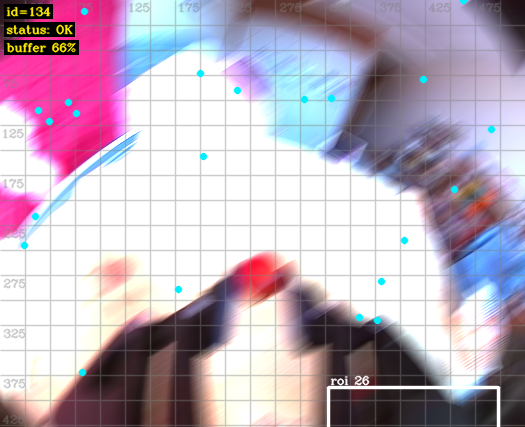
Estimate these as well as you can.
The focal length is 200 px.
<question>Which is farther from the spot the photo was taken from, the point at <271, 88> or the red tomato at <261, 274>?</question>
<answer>The point at <271, 88> is the farther one.</answer>
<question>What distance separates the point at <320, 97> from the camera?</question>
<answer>119.5 in or so.</answer>
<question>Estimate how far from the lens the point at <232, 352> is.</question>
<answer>It's 5.3 in away.</answer>
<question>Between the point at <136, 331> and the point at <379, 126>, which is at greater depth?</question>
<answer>The point at <379, 126> is further away.</answer>
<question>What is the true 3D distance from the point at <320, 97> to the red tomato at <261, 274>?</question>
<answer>That's roughly 149.0 in.</answer>
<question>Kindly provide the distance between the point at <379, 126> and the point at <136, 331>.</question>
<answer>~190.0 in</answer>
